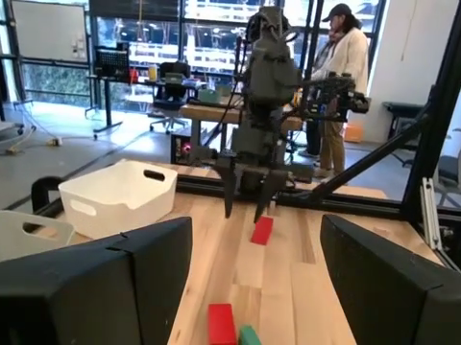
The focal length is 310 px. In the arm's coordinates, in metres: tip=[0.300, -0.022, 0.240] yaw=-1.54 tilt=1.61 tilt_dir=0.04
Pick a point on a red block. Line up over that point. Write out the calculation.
Red block: pixel (221, 327)
Spot straight below the gripper: below the image
Gap right in the image ≈ 0.006 m
Gap up in the image ≈ 0.196 m
Image right, in the arm's axes = (cos(yaw), sin(yaw)) = (cos(-1.54), sin(-1.54)) = (0.031, -1.000)
Image up, in the arm's axes = (-sin(yaw), cos(yaw)) = (1.000, 0.031)
Move = gap right × image right + gap up × image up = 0.006 × (0.031, -1.000) + 0.196 × (1.000, 0.031) = (0.196, 0.000) m
Goal = tip + move = (0.300, -0.022) + (0.196, 0.000) = (0.496, -0.022) m
Distance to move = √(0.196² + 0.000²) = 0.196 m
Lined up to begin with (within 0.02 m)? 0.196 ≥ 0.02, so no
